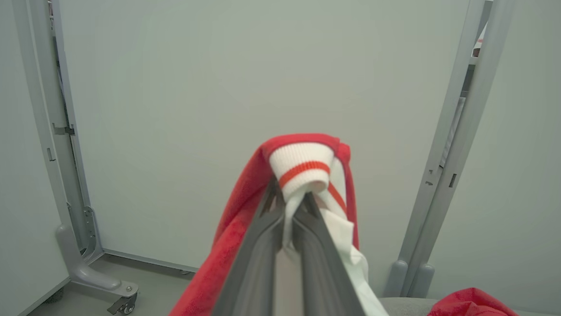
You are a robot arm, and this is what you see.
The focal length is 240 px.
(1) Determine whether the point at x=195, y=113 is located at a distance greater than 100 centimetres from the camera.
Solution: no
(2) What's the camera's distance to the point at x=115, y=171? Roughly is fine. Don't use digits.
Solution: sixty-nine centimetres
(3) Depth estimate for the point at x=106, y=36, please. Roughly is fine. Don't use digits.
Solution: fifty-seven centimetres
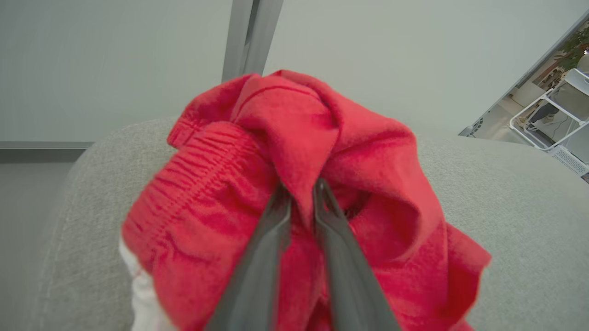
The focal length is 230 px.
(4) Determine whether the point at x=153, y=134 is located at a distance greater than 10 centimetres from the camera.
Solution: yes
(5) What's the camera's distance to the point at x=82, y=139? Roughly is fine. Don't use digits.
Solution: forty-four centimetres
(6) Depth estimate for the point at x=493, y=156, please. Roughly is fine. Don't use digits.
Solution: thirty-six centimetres
